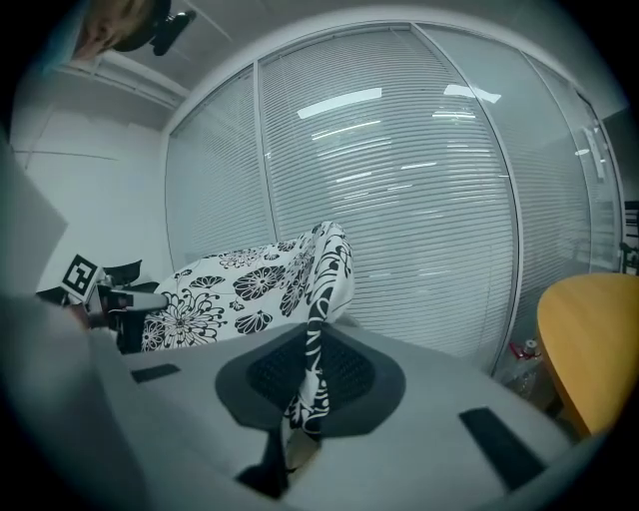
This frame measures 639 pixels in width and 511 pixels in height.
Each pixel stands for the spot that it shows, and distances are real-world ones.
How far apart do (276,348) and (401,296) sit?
1.922 ft

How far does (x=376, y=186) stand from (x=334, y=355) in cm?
55.8

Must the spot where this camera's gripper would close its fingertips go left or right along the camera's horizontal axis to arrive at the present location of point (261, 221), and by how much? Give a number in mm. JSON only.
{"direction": "left", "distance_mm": 270}

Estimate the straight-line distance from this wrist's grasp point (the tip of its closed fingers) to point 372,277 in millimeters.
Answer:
497

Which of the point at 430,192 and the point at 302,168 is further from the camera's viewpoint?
the point at 302,168

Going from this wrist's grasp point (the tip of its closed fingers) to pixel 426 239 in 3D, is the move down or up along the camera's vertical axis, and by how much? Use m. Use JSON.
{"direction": "up", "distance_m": 0.108}

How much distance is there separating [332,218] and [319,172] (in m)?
0.196

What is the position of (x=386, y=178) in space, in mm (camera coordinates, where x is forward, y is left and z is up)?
(486, -241, 276)

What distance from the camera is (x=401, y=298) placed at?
0.534 meters

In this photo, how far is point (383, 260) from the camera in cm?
53.6

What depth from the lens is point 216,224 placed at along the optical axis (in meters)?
0.769

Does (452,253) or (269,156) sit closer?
(452,253)

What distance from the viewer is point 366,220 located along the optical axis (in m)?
0.532

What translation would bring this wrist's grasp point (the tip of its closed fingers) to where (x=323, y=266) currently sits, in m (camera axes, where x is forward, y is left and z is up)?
(0.012, -0.010, 0.043)

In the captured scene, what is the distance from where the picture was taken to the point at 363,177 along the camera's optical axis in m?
0.511

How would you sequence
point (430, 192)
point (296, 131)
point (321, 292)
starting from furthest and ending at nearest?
1. point (296, 131)
2. point (430, 192)
3. point (321, 292)

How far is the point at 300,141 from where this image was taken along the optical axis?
558mm

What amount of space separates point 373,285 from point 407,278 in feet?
0.433

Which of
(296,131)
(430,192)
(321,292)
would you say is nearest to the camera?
(321,292)

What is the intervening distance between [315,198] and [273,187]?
0.690ft

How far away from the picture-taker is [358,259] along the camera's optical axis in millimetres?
562

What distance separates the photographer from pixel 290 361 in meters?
0.079

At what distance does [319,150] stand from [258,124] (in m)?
0.398

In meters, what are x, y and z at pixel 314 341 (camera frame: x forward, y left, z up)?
(0.095, 0.004, -0.060)

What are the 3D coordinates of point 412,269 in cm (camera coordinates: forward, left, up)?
(50.8, -34.4, -5.8)

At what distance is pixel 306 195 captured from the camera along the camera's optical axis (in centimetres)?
58.8
